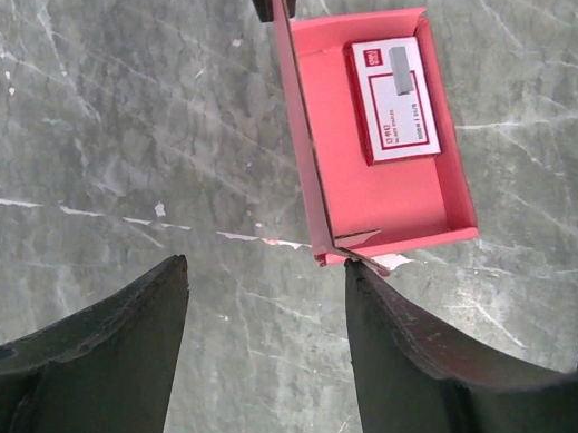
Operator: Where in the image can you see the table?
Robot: (37, 108)
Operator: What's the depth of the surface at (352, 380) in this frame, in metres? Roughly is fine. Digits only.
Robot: 0.28
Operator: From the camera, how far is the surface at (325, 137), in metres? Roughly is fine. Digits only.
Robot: 0.28
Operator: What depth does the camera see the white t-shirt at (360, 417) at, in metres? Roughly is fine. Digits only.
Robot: No white t-shirt visible
